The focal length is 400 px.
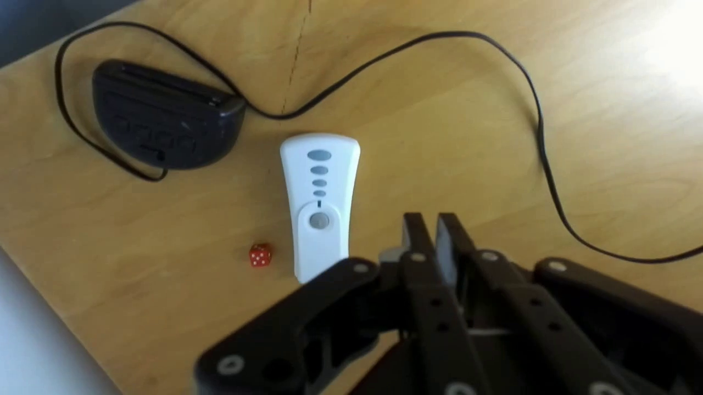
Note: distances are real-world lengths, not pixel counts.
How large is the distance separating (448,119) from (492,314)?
0.239 m

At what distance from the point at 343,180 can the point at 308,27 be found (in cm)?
11.6

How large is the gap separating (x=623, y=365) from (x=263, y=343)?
8.8 cm

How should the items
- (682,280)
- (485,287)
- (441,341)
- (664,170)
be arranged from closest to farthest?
1. (441,341)
2. (485,287)
3. (664,170)
4. (682,280)

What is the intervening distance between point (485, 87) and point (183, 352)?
1.234 ft

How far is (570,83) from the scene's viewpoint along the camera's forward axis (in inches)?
12.34

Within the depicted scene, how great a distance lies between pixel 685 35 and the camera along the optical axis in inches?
11.85

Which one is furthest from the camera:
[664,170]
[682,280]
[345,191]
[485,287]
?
[682,280]

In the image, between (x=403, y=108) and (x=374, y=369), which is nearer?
(x=374, y=369)

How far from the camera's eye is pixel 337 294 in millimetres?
107

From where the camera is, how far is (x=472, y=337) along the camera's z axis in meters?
0.094

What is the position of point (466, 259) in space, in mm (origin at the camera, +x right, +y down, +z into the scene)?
(37, 20, 134)

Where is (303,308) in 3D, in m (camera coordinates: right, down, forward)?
(-0.013, 0.028, 0.102)

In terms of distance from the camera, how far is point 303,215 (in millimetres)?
320

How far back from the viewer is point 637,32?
30.0 cm

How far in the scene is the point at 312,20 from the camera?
295 mm

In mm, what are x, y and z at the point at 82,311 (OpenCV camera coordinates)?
(-260, 108, 385)

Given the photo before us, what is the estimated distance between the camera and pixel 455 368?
73mm

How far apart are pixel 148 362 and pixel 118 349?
0.031 m

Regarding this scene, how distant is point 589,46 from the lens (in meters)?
0.304

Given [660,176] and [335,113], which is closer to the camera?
[335,113]

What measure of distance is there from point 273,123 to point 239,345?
255 mm

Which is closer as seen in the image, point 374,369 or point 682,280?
point 374,369
